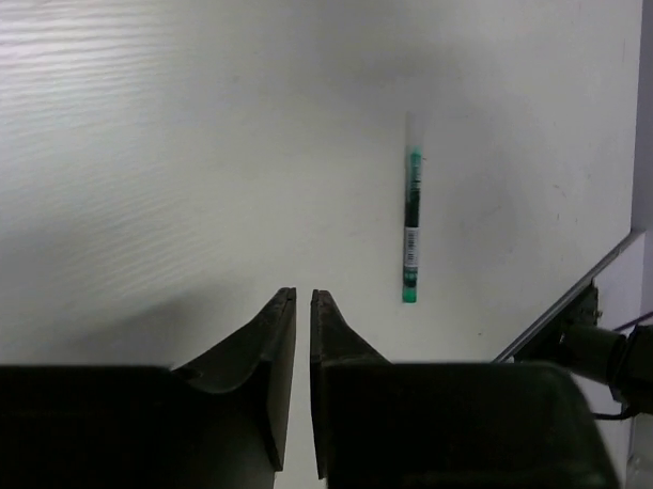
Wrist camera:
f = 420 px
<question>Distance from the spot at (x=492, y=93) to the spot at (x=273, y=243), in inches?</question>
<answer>9.6</answer>
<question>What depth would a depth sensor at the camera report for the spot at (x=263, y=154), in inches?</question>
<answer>9.1</answer>
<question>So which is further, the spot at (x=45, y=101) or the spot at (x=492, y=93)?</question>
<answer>spot at (x=492, y=93)</answer>
